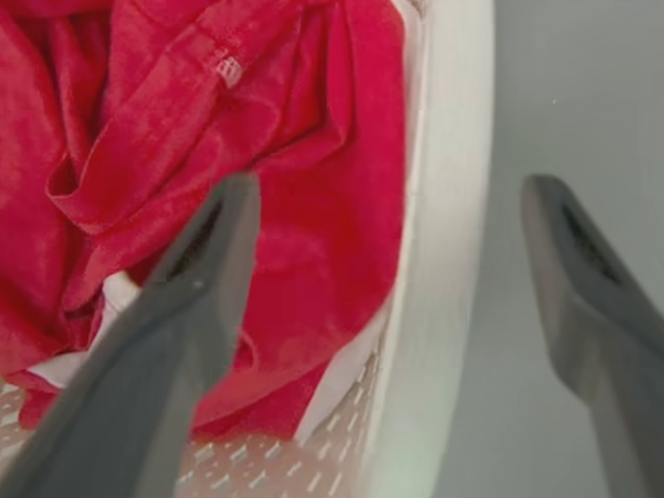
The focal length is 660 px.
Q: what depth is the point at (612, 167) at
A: 24.6 centimeters
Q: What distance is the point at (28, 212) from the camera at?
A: 24.4 centimeters
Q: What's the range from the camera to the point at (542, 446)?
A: 27.0 centimeters
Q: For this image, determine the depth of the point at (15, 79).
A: 22.7 centimeters
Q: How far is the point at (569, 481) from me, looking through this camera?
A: 27.0 centimeters
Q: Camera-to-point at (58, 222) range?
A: 24.4 centimeters
